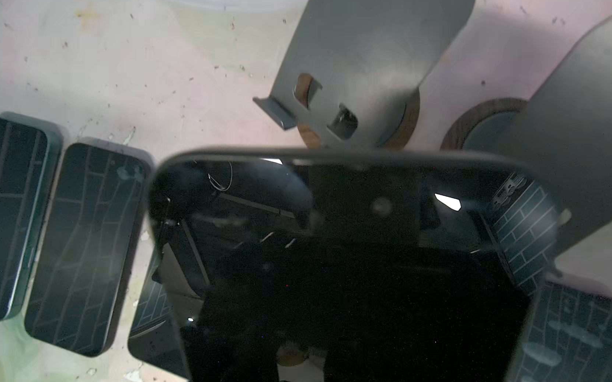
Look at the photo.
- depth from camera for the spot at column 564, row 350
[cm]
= 14.7
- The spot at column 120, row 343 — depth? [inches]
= 8.0
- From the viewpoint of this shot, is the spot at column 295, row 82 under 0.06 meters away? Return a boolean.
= false
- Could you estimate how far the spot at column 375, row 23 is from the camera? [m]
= 0.117
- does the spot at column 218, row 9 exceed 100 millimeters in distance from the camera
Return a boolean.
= true
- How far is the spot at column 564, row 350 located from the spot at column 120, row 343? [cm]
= 32.8
